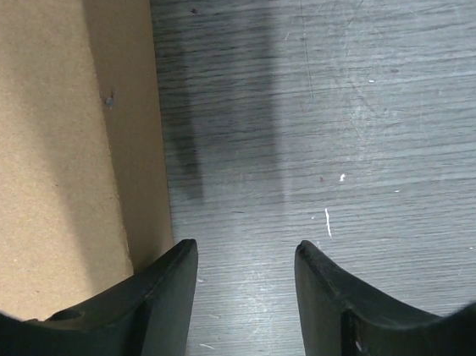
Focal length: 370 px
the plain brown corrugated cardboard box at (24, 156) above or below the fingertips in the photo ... above
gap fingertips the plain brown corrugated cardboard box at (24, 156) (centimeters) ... 8
